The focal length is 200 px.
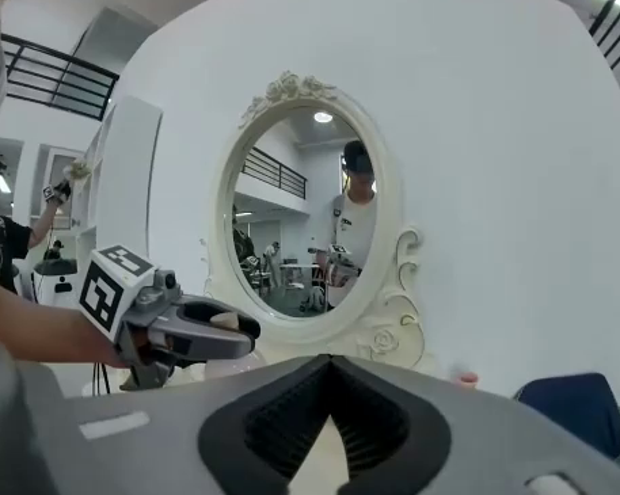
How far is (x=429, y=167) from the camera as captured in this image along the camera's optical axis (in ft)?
1.174

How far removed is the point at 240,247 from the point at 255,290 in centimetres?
13.9

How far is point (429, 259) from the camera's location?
362 millimetres

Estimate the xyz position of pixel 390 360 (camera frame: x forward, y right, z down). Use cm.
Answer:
(38.2, 16.9, 24.2)

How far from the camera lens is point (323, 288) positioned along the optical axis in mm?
485

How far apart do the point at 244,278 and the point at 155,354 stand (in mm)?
425

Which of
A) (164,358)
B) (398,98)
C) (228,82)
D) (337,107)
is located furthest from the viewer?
(228,82)

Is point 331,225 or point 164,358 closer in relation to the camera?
point 164,358

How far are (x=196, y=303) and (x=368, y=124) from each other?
0.457 meters

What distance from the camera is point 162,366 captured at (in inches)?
7.28

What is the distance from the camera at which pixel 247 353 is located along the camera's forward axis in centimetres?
18.9

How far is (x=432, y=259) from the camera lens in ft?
1.181

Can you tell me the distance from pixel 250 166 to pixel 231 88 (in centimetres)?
32.0

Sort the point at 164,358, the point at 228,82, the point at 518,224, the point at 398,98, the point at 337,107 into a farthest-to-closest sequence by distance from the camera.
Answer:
1. the point at 228,82
2. the point at 337,107
3. the point at 398,98
4. the point at 518,224
5. the point at 164,358

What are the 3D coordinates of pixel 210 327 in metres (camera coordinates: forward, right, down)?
(0.195, -0.104, 0.081)

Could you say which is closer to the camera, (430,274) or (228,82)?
(430,274)

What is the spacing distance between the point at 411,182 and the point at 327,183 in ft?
0.650

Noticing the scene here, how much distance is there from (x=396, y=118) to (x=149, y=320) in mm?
535

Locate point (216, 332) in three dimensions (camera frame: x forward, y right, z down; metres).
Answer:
(0.187, -0.094, 0.084)

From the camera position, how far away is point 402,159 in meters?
0.378

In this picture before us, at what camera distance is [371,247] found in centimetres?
40.7

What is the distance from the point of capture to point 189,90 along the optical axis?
77.0cm

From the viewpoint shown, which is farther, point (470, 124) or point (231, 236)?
point (231, 236)
